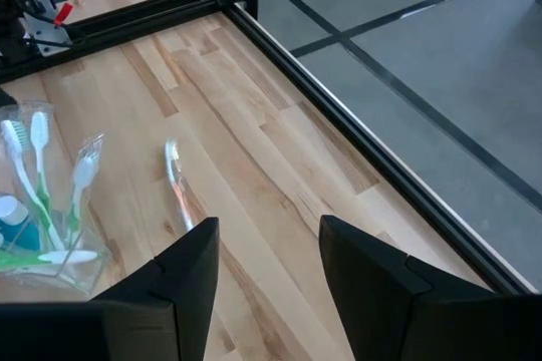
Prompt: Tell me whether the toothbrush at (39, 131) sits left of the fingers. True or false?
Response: true

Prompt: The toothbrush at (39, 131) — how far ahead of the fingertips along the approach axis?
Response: 0.18 m

